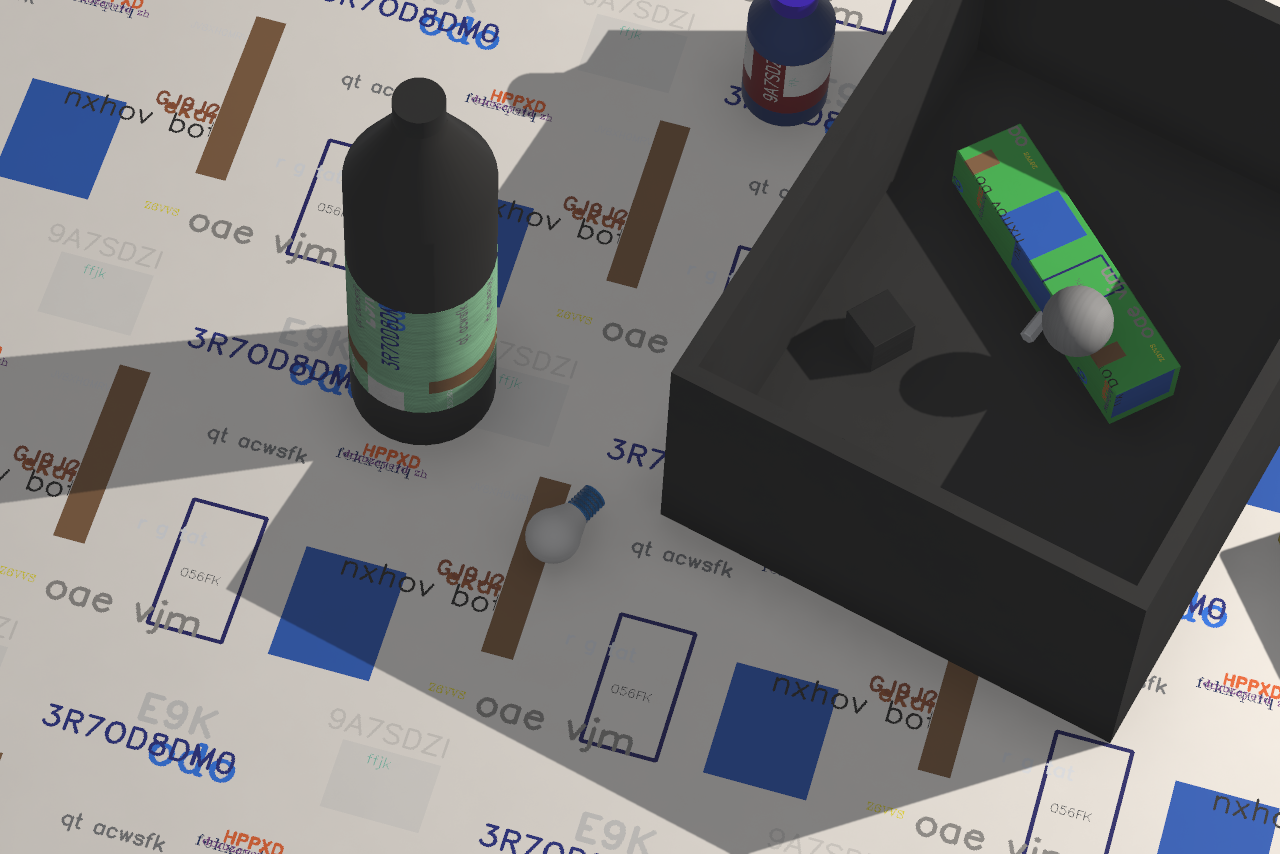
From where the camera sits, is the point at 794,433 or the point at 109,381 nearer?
the point at 794,433

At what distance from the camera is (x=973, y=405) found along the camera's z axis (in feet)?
9.532

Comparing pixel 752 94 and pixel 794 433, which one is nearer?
pixel 794 433

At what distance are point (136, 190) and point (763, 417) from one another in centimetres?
48.0

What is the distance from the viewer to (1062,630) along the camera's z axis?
8.929 feet

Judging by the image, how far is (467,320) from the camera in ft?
9.097

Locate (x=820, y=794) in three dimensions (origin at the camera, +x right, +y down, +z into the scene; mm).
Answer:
(104, 212, 2780)

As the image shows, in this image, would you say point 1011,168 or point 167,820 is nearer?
point 167,820

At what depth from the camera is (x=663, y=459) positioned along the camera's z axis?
9.461ft

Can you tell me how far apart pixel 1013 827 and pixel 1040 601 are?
14.8 centimetres

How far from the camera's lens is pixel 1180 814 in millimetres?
2781

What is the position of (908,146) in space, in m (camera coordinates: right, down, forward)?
(0.166, -0.173, 2.976)

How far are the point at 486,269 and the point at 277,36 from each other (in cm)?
34.6

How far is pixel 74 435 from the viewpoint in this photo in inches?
113.35

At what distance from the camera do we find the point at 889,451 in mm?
2888

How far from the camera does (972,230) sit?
2966 mm

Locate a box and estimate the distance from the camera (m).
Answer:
(1060,261), 2.914 m

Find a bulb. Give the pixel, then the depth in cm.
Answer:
(562, 526), 282.3 cm

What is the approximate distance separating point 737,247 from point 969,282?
0.144m
